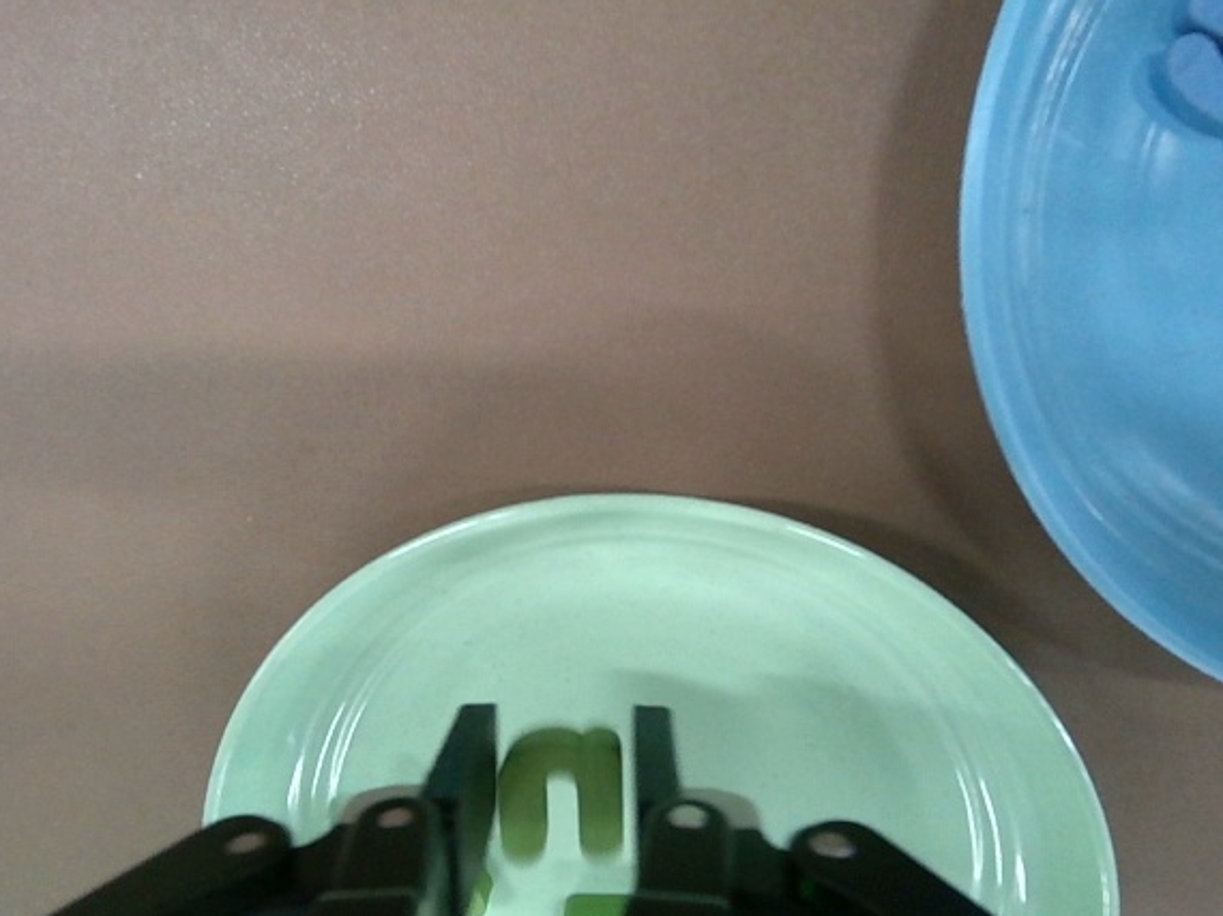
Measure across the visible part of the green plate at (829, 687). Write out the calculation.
Real span ≈ 17.2 cm
Edges: (223, 737), (1064, 733)
Span in the image = √((1064 - 223)² + (737 - 733)²) = 841 px
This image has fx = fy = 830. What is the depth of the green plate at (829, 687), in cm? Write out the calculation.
Depth = focal length × real span / span in the image = 830 × 17.2 / 841 = 17.0 cm
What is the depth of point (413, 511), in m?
0.191
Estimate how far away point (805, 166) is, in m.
0.166
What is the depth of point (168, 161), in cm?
17.9
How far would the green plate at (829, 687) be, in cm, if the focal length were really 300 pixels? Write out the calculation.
Depth = focal length × real span / span in the image = 300 × 17.2 / 841 = 6.1 cm
